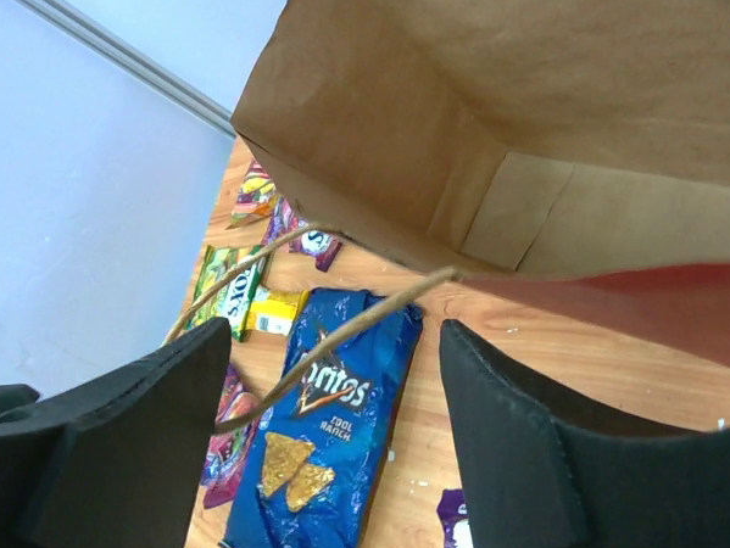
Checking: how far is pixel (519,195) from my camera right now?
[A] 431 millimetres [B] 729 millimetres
A
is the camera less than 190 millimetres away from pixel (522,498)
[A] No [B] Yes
B
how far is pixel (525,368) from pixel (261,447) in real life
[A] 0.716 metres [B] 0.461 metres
B
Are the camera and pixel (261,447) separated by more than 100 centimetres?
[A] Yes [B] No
B
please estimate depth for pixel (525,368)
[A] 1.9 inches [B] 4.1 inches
B
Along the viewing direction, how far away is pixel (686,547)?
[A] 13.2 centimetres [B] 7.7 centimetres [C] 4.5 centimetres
C
